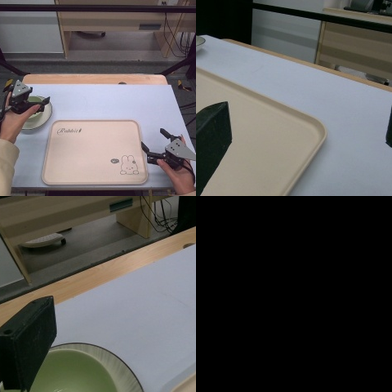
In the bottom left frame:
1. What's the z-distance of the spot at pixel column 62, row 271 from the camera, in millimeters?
1460 mm
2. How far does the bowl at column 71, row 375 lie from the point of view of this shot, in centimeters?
20.4 cm
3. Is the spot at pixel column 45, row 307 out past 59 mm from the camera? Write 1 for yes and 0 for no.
1
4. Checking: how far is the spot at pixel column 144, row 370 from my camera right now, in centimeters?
23.4 cm
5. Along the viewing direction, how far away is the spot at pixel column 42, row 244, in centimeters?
167.3 cm
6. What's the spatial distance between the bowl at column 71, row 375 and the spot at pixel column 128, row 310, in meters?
0.149 m
